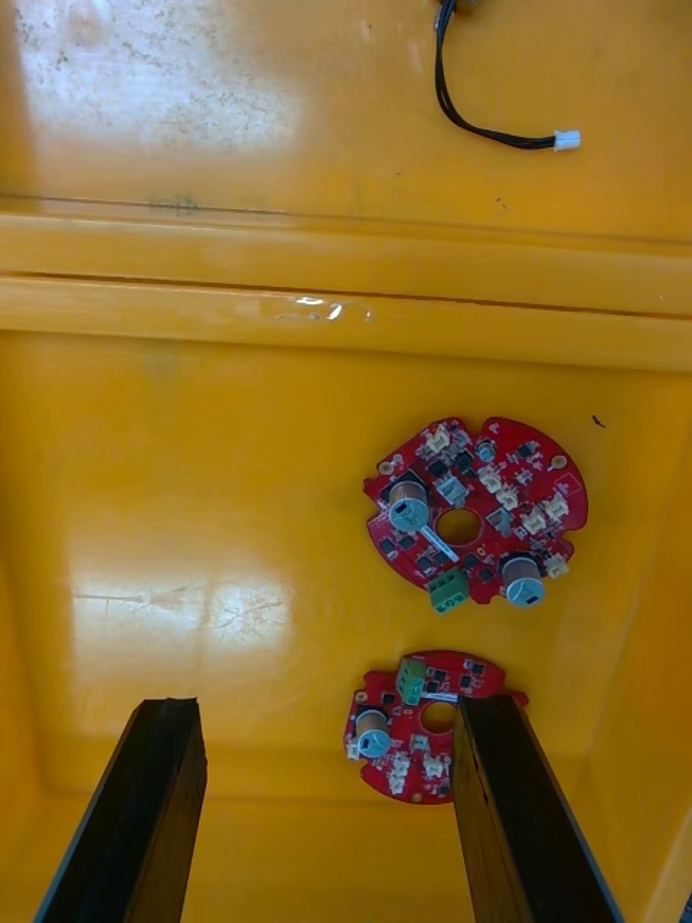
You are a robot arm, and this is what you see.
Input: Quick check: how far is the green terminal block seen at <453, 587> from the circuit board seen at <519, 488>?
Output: approximately 2 inches
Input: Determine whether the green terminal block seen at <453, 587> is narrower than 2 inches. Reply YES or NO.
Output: YES
